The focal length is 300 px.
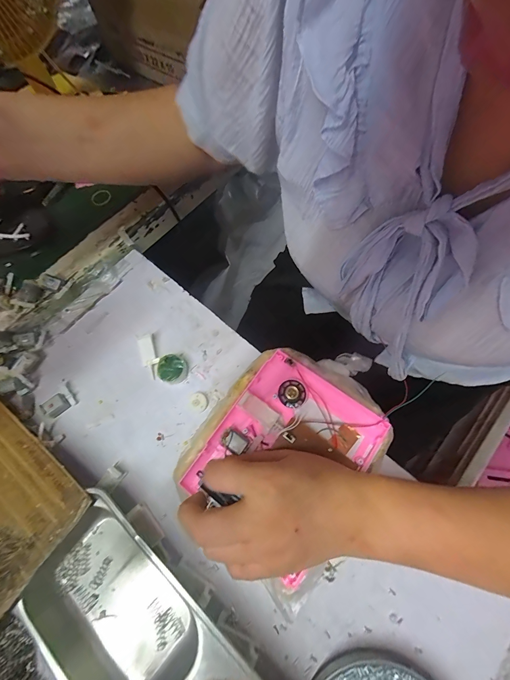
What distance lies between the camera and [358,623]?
10.44 inches

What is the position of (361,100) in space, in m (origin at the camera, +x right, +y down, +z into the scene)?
(0.067, -0.150, 0.186)

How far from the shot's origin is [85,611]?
273 millimetres

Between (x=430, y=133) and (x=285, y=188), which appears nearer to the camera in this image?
(x=430, y=133)

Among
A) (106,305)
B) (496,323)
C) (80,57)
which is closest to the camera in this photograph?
(496,323)

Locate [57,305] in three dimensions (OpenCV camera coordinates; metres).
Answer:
(-0.264, -0.046, 0.398)

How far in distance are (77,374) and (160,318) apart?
12.1 centimetres

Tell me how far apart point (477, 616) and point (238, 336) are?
1.130 ft

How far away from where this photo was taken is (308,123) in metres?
0.22

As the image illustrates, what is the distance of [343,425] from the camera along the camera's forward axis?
11.68 inches

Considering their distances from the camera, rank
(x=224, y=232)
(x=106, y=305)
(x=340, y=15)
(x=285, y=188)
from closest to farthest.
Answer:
1. (x=340, y=15)
2. (x=285, y=188)
3. (x=106, y=305)
4. (x=224, y=232)

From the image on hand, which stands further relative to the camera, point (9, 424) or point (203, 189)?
point (203, 189)

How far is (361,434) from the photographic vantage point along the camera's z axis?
0.955 ft

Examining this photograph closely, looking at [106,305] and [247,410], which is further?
[106,305]

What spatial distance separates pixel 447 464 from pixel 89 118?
0.85 metres

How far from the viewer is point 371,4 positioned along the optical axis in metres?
0.15

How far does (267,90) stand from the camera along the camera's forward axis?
0.746 feet

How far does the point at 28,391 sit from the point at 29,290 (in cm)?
12.7

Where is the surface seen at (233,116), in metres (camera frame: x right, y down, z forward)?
(-0.021, -0.217, 0.288)

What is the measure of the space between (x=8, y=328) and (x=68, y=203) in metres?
0.21

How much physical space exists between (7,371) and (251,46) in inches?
16.02

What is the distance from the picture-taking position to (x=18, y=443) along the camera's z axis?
0.31 metres

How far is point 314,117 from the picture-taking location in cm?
22.0
